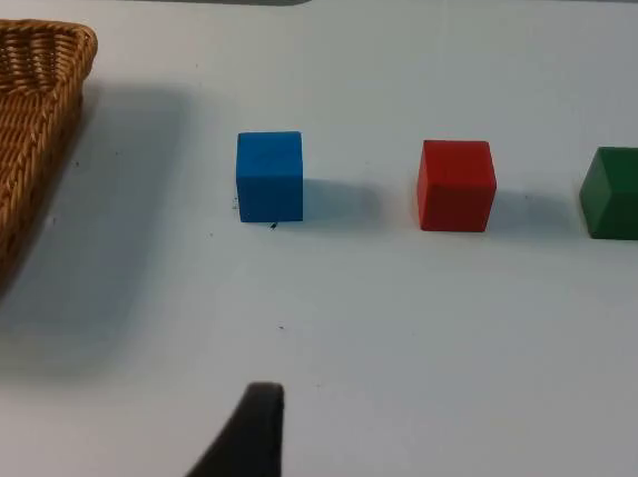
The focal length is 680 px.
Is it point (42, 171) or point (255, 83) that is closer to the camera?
point (42, 171)

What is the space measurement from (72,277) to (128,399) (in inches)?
4.47

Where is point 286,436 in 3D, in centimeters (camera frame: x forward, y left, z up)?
(40.7, 1.9, -11.9)

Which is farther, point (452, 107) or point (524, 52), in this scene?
point (524, 52)

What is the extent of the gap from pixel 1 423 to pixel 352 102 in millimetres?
389

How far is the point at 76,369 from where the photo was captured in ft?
1.435

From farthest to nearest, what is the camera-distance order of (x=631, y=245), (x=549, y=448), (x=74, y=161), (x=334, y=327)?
(x=74, y=161)
(x=631, y=245)
(x=334, y=327)
(x=549, y=448)

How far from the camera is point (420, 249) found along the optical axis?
1.663ft

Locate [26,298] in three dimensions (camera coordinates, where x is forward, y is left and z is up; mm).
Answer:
(475, 205, -42)

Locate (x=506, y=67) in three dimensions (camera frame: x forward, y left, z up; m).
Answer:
(0.661, -0.179, 0.165)

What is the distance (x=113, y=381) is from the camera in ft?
1.416

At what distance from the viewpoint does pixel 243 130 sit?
59.8 cm

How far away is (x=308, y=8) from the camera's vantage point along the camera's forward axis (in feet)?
2.400

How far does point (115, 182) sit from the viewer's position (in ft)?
1.813

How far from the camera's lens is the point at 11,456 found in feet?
1.307

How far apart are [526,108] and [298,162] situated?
9.61 inches

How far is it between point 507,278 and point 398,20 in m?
0.346

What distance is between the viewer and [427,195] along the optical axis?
494 millimetres

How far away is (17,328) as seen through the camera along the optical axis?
18.03 inches

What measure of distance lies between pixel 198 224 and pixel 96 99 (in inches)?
7.51

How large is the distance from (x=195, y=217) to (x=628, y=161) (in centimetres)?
32.3

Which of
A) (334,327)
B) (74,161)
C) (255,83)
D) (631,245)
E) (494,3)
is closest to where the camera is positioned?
(334,327)

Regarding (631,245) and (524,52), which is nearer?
(631,245)
